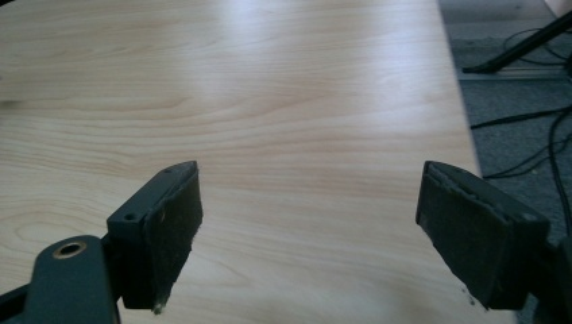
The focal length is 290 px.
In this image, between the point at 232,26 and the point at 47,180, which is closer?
the point at 47,180

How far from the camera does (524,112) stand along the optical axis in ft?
3.25

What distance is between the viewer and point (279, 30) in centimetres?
29.8

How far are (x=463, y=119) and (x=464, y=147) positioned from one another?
0.078 feet

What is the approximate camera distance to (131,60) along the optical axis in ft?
1.02

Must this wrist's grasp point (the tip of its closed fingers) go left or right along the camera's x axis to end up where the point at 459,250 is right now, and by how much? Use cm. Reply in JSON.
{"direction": "right", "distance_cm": 3.7}

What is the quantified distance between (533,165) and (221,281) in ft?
3.42

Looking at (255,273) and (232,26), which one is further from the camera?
(232,26)

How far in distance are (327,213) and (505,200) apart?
0.286 ft

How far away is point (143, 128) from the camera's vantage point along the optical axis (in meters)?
0.22

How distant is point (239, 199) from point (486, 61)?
1419mm

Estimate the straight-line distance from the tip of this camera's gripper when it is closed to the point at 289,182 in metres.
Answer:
0.05

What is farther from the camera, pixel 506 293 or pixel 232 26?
pixel 232 26

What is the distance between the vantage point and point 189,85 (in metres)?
0.26

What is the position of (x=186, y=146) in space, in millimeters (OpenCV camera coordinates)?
(-67, -10, 201)

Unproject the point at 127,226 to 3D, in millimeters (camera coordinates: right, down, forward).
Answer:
(-34, 14, 63)

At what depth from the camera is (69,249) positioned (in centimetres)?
6.3

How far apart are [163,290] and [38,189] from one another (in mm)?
189

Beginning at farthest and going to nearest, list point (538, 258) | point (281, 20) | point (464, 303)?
point (281, 20), point (464, 303), point (538, 258)

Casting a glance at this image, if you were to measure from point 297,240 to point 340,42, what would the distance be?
193 mm

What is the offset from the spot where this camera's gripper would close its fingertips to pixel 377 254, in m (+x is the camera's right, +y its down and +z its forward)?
(0.032, 0.035, 0.017)

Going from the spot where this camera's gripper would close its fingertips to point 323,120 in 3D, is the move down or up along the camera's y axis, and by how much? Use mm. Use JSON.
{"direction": "up", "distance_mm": 34}

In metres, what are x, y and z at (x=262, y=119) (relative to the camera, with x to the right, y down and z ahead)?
(-0.016, -0.030, 0.206)

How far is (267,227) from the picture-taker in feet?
0.48

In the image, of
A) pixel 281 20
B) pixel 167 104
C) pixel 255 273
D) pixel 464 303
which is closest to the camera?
pixel 464 303

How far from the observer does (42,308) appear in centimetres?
4.7

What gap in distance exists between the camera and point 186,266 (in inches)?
5.56
